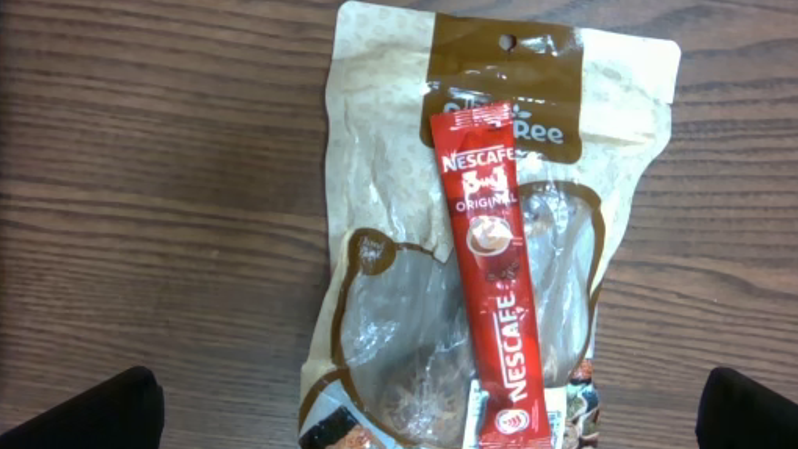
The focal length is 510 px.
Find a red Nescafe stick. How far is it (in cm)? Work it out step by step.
Position in the image: (473, 132)
Edge pixels: (464, 287), (529, 279)
Size in pixels = sqrt((529 - 464)^2 + (287 - 279)^2) = 65 px
Actual size ≈ 2.7 cm
Distance = focal length * actual size / size in pixels = 510 * 2.7 / 65 = 21.2 cm
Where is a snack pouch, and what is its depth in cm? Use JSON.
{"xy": [424, 64], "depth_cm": 21.9}
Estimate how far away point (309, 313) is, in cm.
25.0
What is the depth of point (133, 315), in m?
0.247
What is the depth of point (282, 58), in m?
0.231
